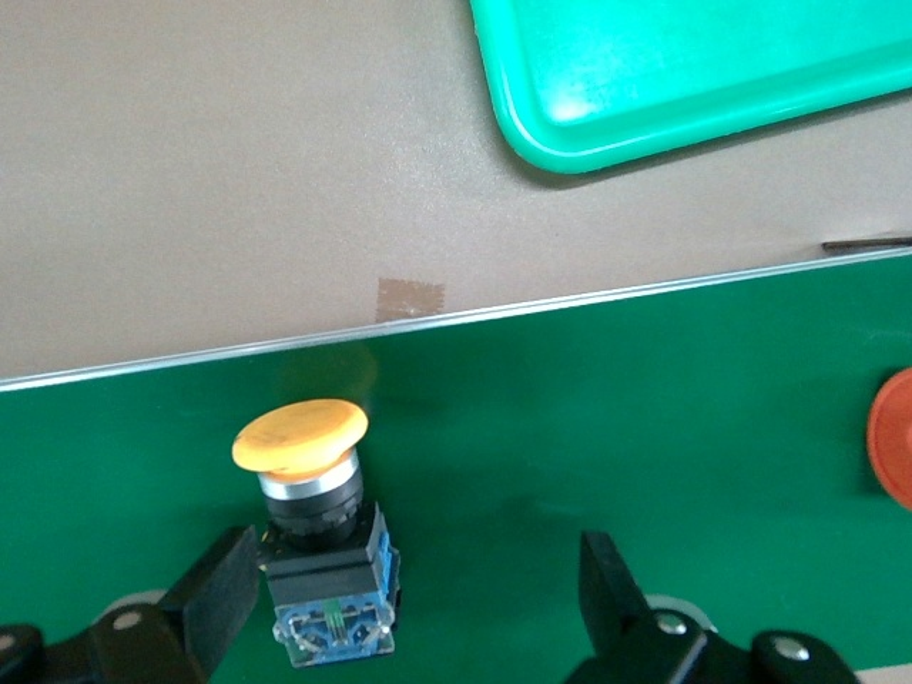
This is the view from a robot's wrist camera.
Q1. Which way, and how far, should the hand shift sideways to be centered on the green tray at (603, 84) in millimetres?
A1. 72 mm to the right

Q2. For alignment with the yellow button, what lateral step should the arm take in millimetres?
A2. 36 mm to the left

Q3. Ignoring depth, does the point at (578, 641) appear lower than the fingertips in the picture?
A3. yes

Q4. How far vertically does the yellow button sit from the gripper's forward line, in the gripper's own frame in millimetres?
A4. 33 mm up

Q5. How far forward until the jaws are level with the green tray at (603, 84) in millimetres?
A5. 86 mm

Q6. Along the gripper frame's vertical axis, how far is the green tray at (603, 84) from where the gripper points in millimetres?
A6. 160 mm up

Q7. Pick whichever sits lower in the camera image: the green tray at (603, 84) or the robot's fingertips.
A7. the robot's fingertips

